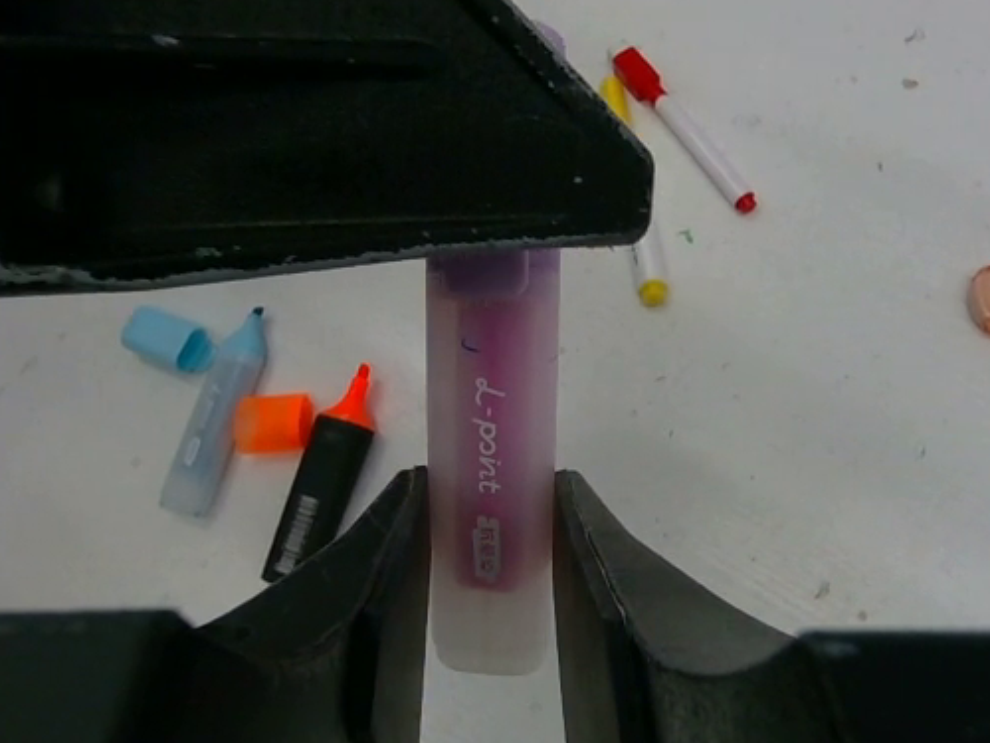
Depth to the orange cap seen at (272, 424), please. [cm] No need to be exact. 34 cm or so.
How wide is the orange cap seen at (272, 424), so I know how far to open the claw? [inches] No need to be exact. Just about 1 in.
